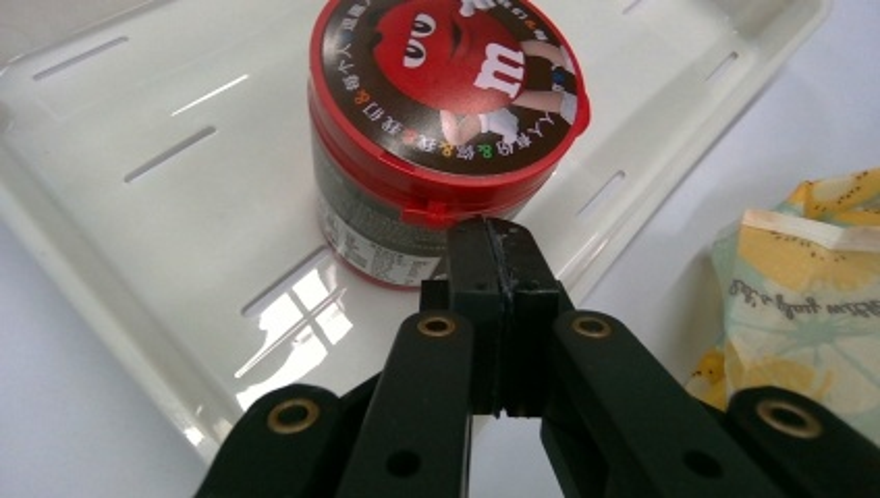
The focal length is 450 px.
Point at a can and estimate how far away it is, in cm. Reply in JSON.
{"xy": [451, 102], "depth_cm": 10.3}
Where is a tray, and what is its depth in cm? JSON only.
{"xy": [160, 202], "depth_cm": 15.4}
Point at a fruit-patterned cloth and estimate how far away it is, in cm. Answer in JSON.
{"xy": [795, 260], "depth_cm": 13.6}
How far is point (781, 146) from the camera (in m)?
0.224
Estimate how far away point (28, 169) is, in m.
0.148
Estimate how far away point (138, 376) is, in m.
0.135
